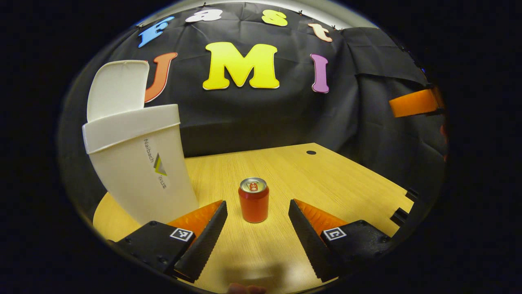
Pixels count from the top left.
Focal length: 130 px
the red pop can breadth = 56 millimeters
